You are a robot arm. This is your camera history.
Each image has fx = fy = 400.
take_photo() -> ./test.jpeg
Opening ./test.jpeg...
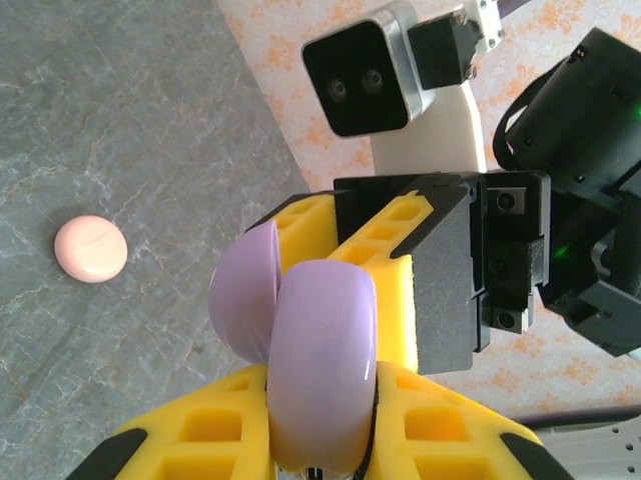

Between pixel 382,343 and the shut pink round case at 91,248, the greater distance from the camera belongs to the shut pink round case at 91,248.
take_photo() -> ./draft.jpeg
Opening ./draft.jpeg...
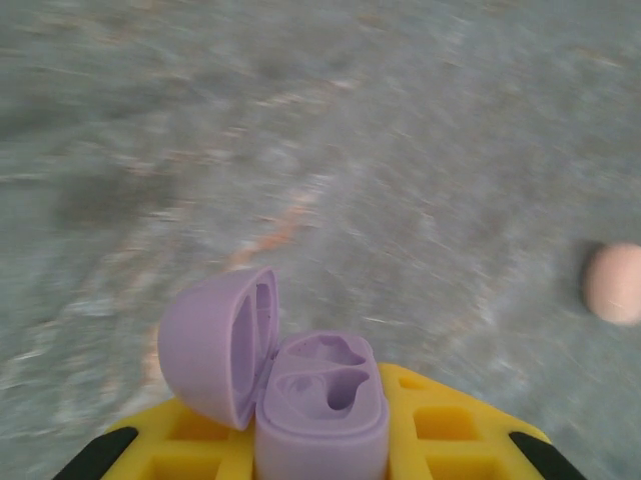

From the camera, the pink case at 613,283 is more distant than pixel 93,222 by 10.0 cm.
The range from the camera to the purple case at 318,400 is 6.6 cm.
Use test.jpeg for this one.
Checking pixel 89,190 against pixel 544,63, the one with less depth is pixel 89,190.
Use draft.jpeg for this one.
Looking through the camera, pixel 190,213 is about 13.8 cm away.
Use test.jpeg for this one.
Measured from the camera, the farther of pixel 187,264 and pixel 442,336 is pixel 187,264.
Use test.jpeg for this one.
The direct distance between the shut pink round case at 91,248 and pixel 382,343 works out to 24.8 cm.
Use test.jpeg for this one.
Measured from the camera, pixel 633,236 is 19.4 cm away.
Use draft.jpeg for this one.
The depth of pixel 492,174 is 19.8 cm.
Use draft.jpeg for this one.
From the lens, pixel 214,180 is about 14.0 cm away.
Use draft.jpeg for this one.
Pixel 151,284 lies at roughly 13.5 cm from the camera.
